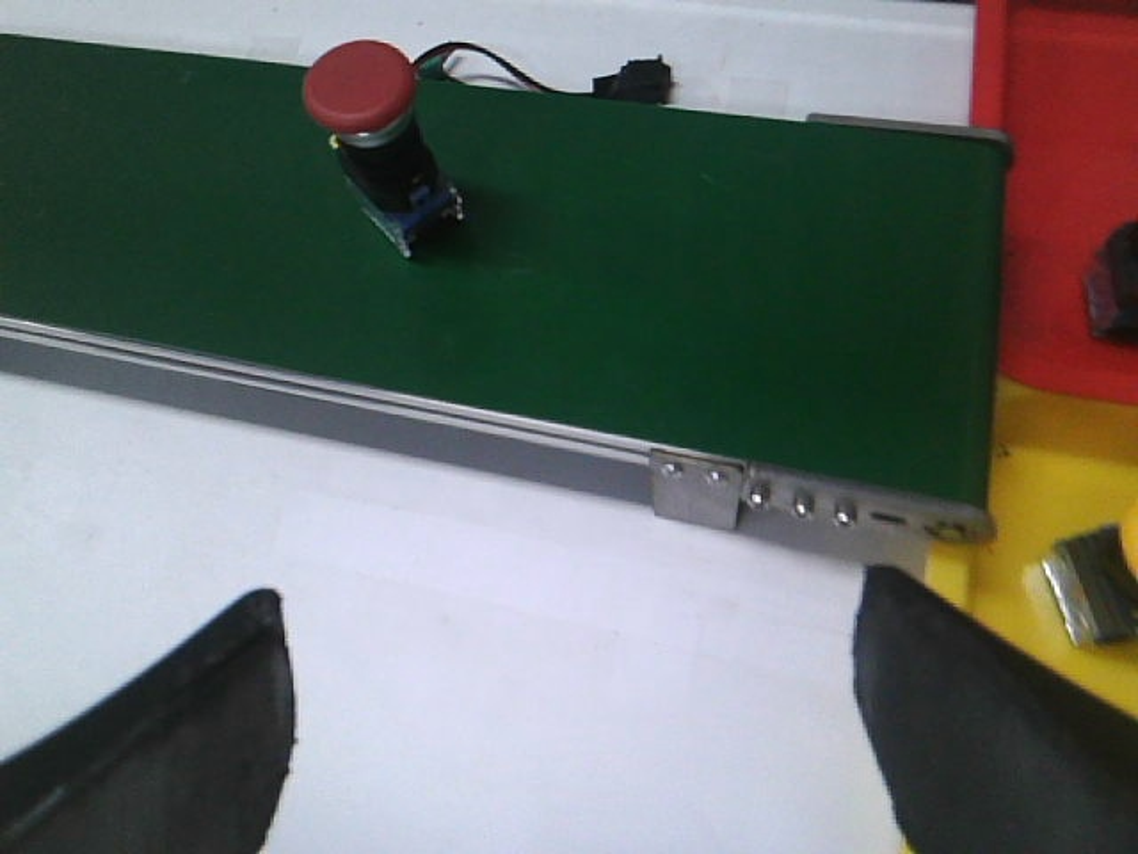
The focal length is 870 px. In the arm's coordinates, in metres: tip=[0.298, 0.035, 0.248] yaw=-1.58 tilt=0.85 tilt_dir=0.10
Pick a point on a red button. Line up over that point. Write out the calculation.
Red button: at (361, 84)
Spot straight below the gripper: (664, 786)
Error right in the picture ≈ -0.074 m
Error up in the picture ≈ 0.190 m
Picture right, in the arm's axes = (cos(yaw), sin(yaw)) = (cos(-1.58), sin(-1.58)) = (-0.009, -1.000)
Picture up, in the arm's axes = (-sin(yaw), cos(yaw)) = (1.000, -0.009)
Move = error right × picture right + error up × picture up = -0.074 × (-0.009, -1.000) + 0.190 × (1.000, -0.009) = (0.191, 0.072) m
New position = tip + move = (0.298, 0.035) + (0.191, 0.072) = (0.489, 0.107) m
Length of the move = √(0.191² + 0.072²) = 0.204 m
Lined up already (within 0.02 m)? 0.204 ≥ 0.02, so no
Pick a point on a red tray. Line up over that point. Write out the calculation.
Red tray: at (1057, 63)
Spot straight below the gripper: (664, 786)
Error right in the picture ≈ 0.216 m
Error up in the picture ≈ 0.324 m
Picture right, in the arm's axes = (cos(yaw), sin(yaw)) = (cos(-1.58), sin(-1.58)) = (-0.009, -1.000)
Picture up, in the arm's axes = (-sin(yaw), cos(yaw)) = (1.000, -0.009)
Move = error right × picture right + error up × picture up = 0.216 × (-0.009, -1.000) + 0.324 × (1.000, -0.009) = (0.322, -0.219) m
New position = tip + move = (0.298, 0.035) + (0.322, -0.219) = (0.620, -0.184) m
Length of the move = √(0.322² + (-0.219)²) = 0.389 m
Lined up already (within 0.02 m)? 0.389 ≥ 0.02, so no
